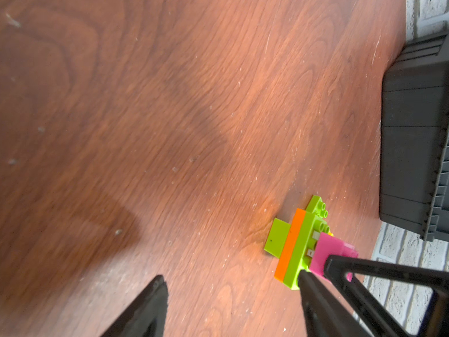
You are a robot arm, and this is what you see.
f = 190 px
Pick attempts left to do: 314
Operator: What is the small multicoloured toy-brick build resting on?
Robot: On the brown wooden surface
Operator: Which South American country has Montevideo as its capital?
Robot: Montevideo is the capital of Uruguay.
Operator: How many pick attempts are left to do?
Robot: 314 pick attempts
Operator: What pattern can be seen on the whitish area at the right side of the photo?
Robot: It has a brick-like pattern.
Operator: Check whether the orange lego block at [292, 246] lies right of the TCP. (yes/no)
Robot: Yes
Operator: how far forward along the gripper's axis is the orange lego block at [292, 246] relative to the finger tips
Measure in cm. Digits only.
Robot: 7
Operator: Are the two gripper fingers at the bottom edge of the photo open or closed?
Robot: Open
